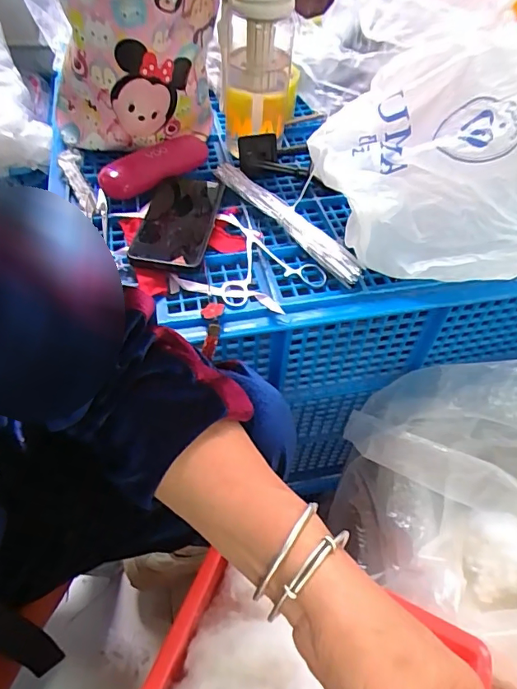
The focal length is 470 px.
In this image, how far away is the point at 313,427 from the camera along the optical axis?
67.7 cm

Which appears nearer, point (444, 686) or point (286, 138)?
point (444, 686)

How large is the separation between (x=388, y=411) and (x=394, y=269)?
0.173 m

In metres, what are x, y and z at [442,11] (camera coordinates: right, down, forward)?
(0.188, -0.342, 0.490)

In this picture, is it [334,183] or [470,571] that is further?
[470,571]

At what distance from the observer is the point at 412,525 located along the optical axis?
0.524 m

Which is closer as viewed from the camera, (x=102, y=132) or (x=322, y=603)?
(x=322, y=603)

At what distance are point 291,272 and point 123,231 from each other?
20.1 centimetres

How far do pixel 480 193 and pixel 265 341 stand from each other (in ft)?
0.831

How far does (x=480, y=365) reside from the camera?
517mm

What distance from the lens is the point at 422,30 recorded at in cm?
52.9

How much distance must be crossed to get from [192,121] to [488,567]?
63.2 centimetres

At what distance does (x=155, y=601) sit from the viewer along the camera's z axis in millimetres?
753

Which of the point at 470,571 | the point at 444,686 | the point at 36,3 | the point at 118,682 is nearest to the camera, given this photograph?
the point at 444,686

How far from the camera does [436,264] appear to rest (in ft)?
1.583

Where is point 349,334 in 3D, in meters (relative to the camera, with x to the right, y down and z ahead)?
(0.098, -0.011, 0.522)

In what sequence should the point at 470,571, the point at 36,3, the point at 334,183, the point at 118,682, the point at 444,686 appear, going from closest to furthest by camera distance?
1. the point at 444,686
2. the point at 334,183
3. the point at 470,571
4. the point at 36,3
5. the point at 118,682

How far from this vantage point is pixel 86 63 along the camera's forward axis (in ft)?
1.704

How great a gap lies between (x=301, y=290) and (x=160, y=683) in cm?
36.6

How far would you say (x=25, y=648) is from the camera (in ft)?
1.460

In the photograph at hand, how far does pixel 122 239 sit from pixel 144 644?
24.04 inches

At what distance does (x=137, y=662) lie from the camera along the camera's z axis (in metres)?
0.708

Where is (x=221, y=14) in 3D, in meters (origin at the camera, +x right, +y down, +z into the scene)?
(-0.046, -0.399, 0.560)
